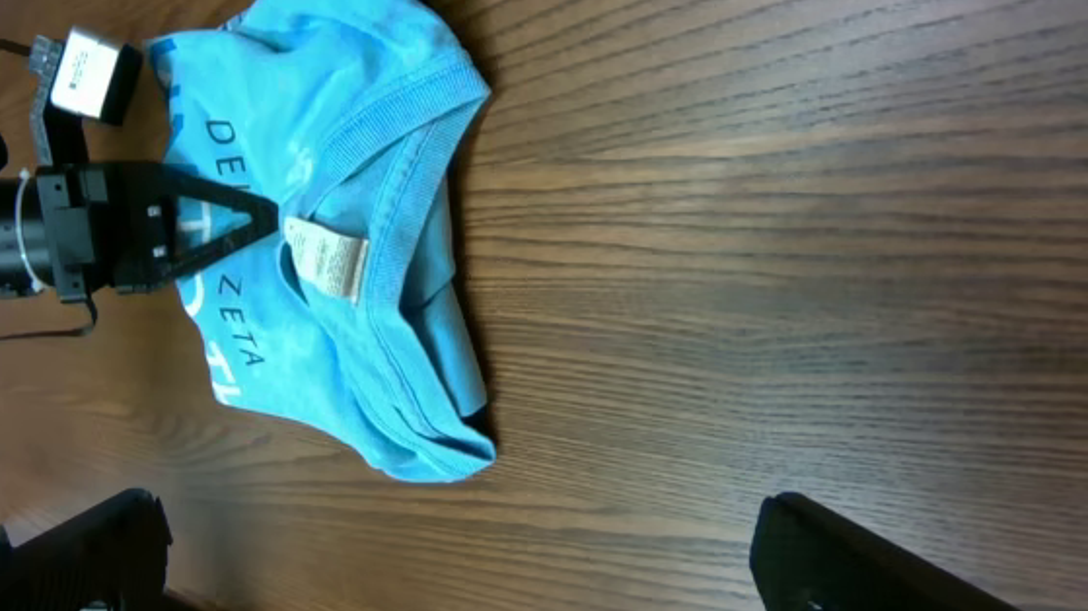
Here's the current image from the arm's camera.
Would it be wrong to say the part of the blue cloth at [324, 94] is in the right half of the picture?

Yes

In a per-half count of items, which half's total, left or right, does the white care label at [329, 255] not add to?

Right

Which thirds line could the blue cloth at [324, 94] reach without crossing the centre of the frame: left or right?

Left

